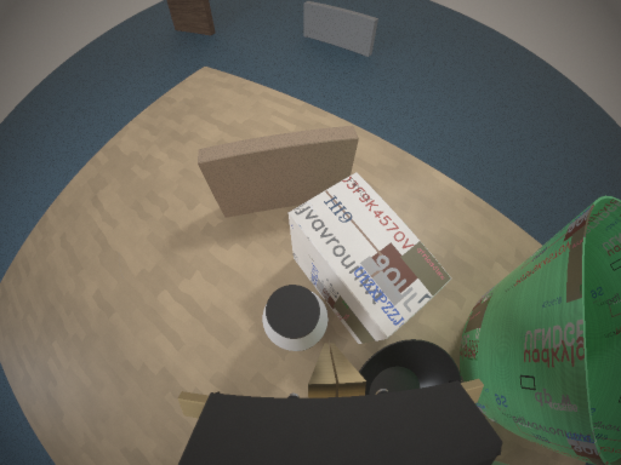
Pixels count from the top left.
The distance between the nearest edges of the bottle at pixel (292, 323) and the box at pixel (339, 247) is 1.5cm.
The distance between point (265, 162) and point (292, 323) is 14.2cm.
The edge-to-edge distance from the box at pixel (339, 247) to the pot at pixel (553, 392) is 5.8cm.
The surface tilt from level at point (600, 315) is 82°.
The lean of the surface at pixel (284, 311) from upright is 90°.
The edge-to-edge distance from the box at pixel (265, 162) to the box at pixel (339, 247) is 3.4cm.
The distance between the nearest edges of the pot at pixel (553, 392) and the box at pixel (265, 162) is 17.7cm.
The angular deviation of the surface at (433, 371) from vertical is 37°.
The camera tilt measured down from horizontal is 65°.
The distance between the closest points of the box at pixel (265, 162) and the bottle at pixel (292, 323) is 10.9cm.
